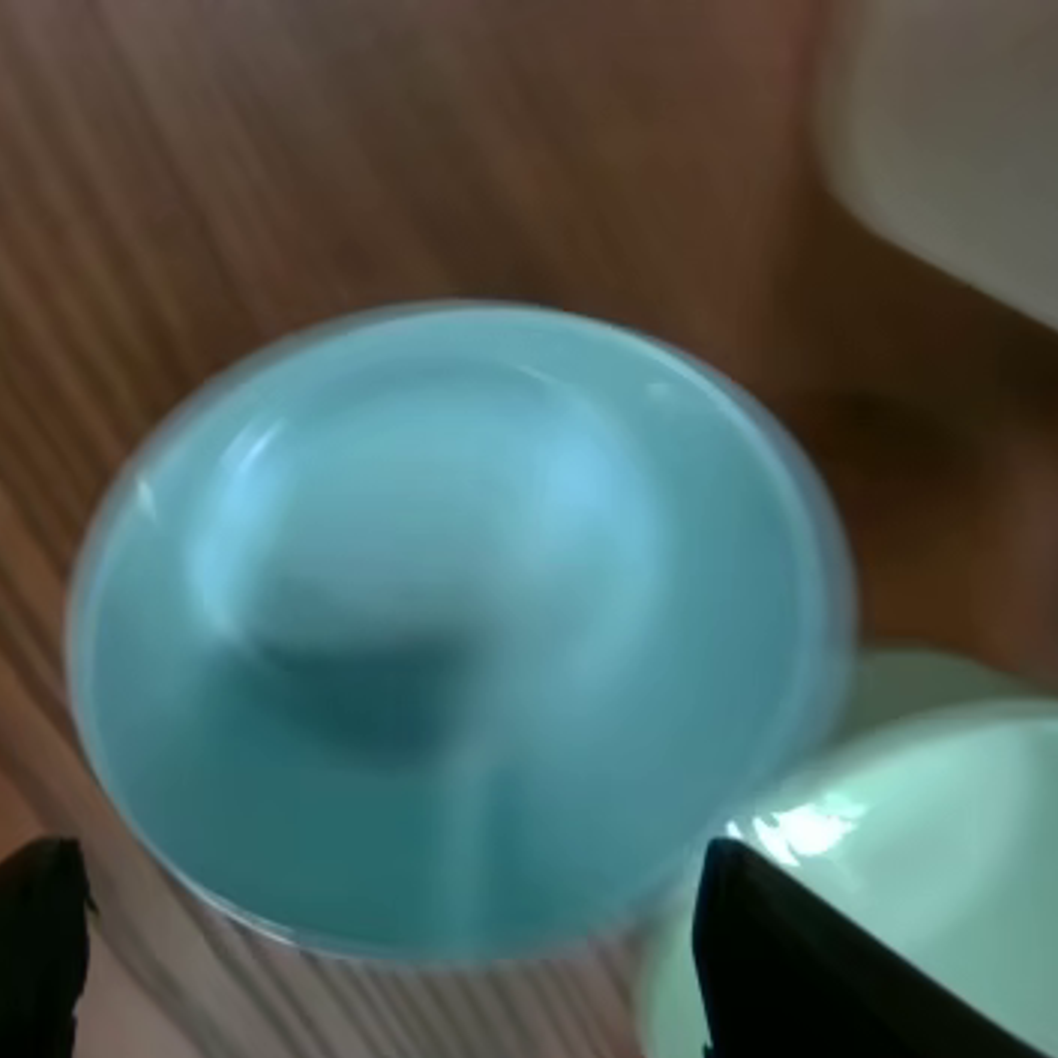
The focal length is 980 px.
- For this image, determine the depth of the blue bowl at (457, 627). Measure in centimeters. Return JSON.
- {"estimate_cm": 20.3}
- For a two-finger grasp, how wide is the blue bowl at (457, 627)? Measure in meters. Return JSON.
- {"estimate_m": 0.128}
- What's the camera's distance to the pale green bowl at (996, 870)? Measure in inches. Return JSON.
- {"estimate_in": 9.3}
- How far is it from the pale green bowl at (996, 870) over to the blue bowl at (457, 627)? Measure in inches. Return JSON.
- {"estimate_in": 5.9}
